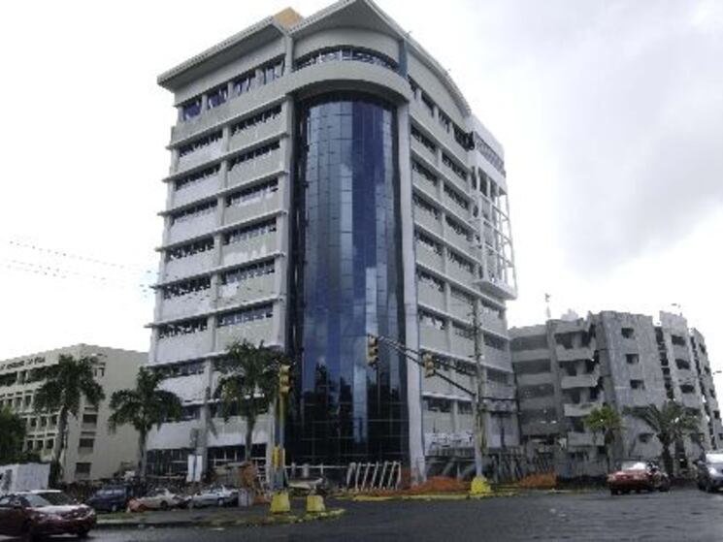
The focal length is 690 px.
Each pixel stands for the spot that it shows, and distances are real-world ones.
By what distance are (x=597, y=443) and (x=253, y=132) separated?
51021mm

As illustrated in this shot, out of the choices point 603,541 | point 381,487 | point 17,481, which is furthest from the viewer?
point 381,487

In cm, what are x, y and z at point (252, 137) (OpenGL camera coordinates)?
(-1102, 1358, -7047)

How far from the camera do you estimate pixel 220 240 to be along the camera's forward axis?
6901 cm

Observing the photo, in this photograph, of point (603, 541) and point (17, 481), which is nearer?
point (603, 541)

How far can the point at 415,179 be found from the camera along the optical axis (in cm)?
7118

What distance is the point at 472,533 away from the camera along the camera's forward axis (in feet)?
47.2

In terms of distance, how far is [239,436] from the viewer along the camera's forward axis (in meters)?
61.2

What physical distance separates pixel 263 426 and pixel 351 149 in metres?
26.5

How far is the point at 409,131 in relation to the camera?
7013cm

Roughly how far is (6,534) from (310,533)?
9923 millimetres

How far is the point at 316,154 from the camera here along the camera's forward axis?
216ft

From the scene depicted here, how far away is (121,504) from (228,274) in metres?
28.0

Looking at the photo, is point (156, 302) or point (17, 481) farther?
point (156, 302)

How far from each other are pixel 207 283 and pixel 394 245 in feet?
63.8

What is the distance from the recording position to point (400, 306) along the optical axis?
6358 cm

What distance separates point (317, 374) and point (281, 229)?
46.6ft

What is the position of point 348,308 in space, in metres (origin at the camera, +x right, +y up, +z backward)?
(-1.09, -3.27, -59.93)

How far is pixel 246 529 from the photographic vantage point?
19876mm

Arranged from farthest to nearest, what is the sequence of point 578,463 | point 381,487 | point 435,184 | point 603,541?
point 435,184 > point 578,463 > point 381,487 > point 603,541

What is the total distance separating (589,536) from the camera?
41.2ft

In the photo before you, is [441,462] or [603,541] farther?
[441,462]

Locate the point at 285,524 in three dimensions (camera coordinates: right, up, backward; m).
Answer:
(-2.34, -7.82, -21.46)
